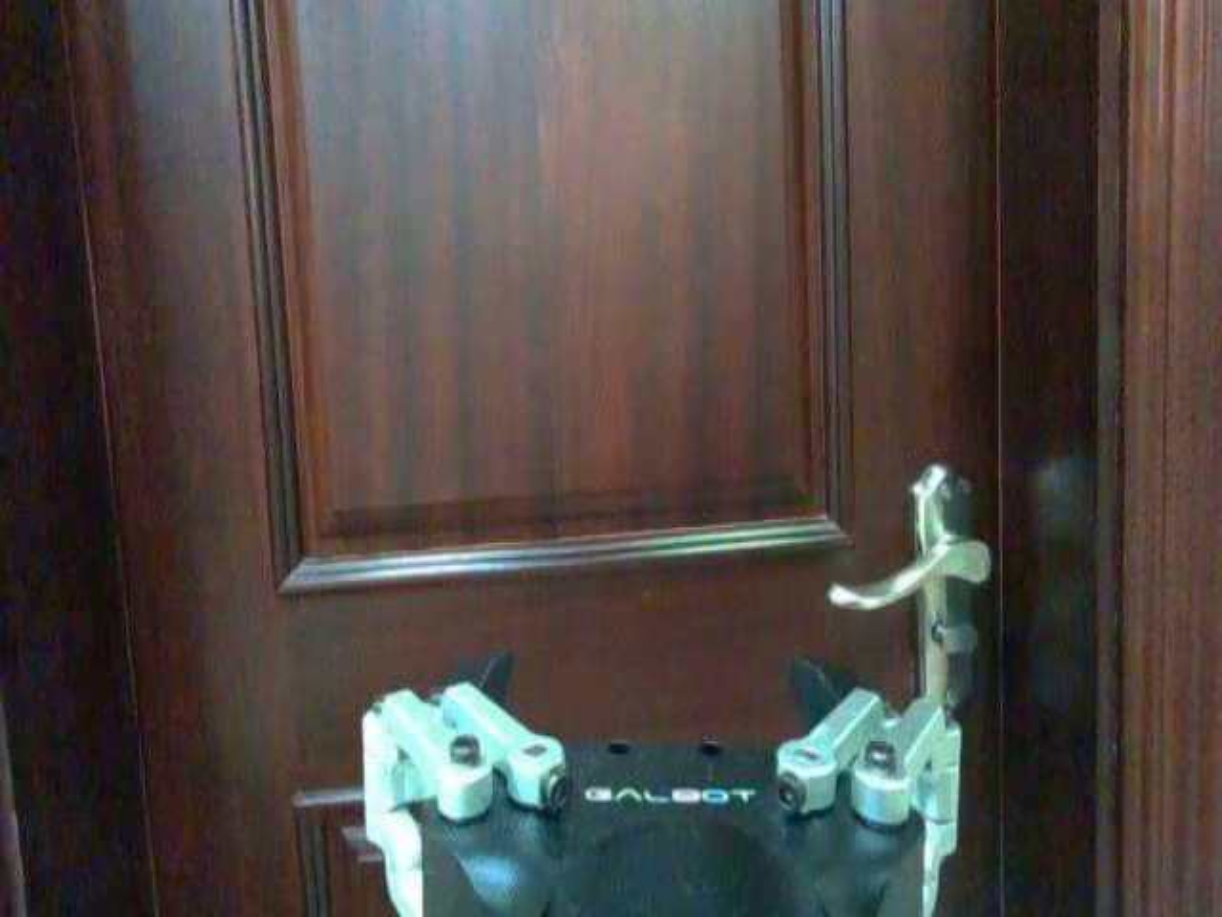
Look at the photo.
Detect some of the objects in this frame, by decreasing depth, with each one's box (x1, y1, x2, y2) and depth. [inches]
brown wooden door: [69, 0, 997, 915]; 18.4 in
metal door handle: [829, 539, 991, 611]; 17.0 in

